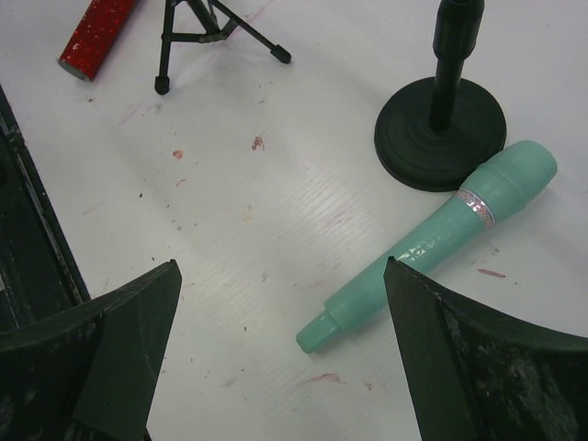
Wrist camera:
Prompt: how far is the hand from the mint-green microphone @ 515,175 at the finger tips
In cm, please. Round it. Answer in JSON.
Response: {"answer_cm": 20}

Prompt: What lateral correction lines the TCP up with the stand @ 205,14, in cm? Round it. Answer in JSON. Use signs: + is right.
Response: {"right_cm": -9}

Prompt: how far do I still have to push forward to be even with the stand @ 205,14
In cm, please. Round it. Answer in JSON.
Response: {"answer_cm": 33}

